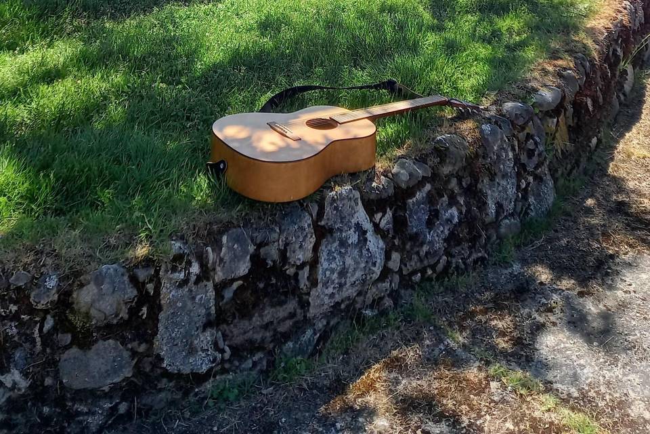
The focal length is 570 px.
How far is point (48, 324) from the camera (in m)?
1.930
